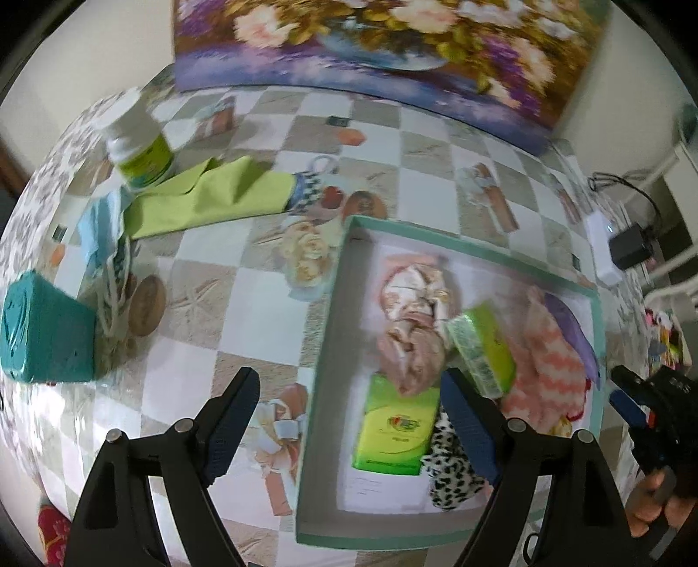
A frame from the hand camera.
What's the straight distance from the surface at 254,451 over to the surface at 200,189, in inches?
8.6 inches
What's the straight distance from the surface at 336,79 over to the surface at 131,223, in inches?
12.0 inches
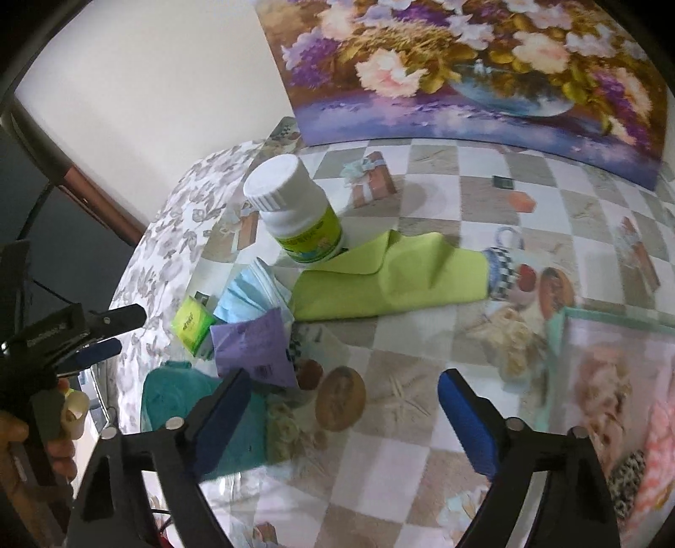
What's the straight distance from the surface at 423,406 over to the surface at 437,378, in inches?
0.9 inches
What's the straight distance from the surface at 480,353 over to the surface at 504,170, in inches?
8.4 inches
